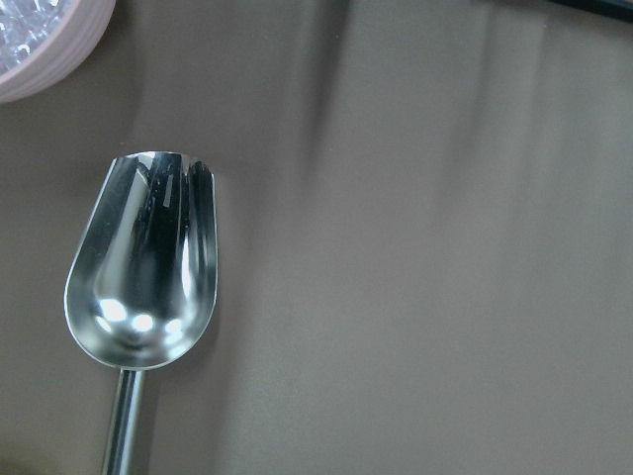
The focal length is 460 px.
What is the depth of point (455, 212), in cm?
33.8
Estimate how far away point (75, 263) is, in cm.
30.3
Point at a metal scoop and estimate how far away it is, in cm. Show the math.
Position in the image: (139, 299)
Opposite edges: (65, 288), (201, 334)
Span in pixels = sqrt((201 - 65)^2 + (334 - 288)^2) = 144 px
True span ≈ 9.3 cm
Distance = focal length * true span / span in pixels = 460 * 9.3 / 144 = 29.7 cm
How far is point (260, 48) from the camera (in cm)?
32.9
